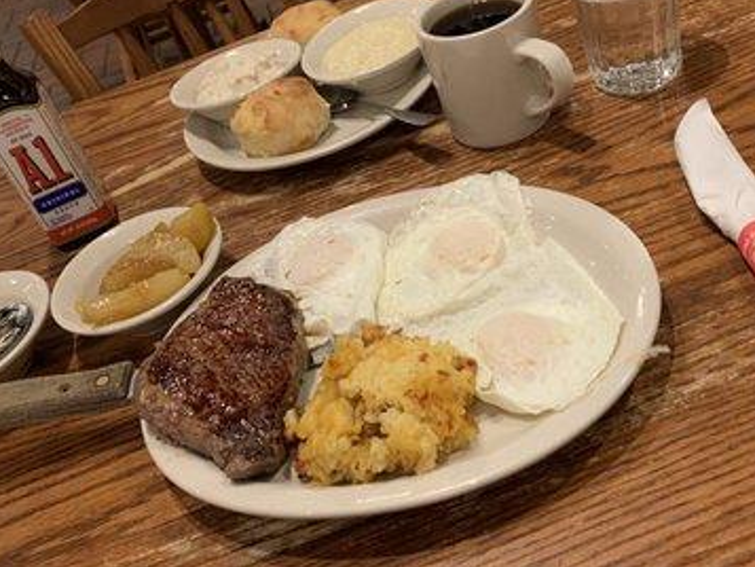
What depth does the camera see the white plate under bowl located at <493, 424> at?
0.655 m.
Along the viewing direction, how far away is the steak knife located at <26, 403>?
0.735 m.
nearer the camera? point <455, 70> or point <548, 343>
Point <548, 343>.
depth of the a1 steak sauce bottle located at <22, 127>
0.860 m.
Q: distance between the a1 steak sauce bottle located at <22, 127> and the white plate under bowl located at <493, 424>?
0.392 m.
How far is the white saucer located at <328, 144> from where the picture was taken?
0.901 m.
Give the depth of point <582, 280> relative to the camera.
0.685 m.
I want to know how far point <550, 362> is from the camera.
0.653 m.
